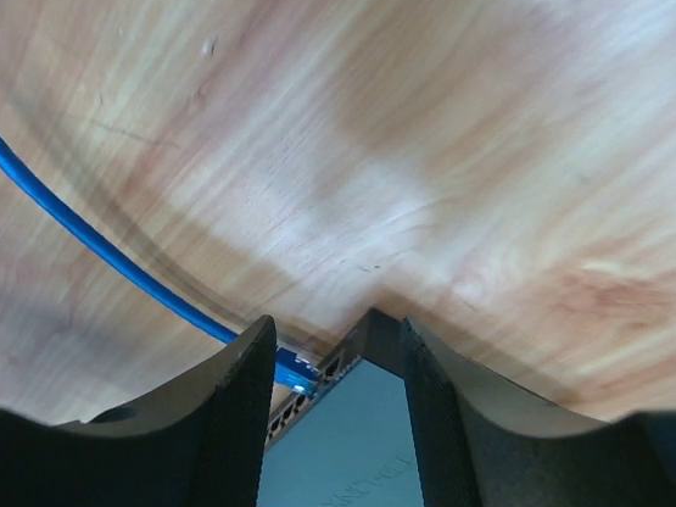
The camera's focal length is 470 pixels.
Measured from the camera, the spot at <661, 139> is 12 cm away.
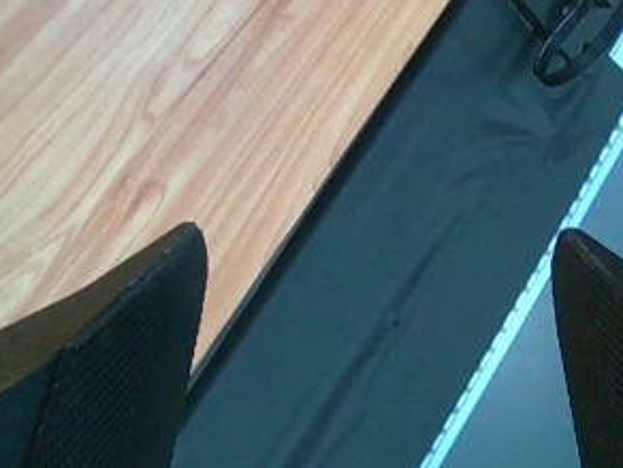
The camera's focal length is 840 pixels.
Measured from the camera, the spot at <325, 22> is 32 cm away.
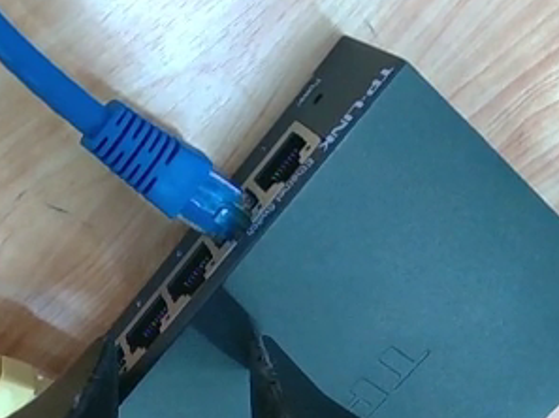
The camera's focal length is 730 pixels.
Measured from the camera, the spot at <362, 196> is 14 cm away.
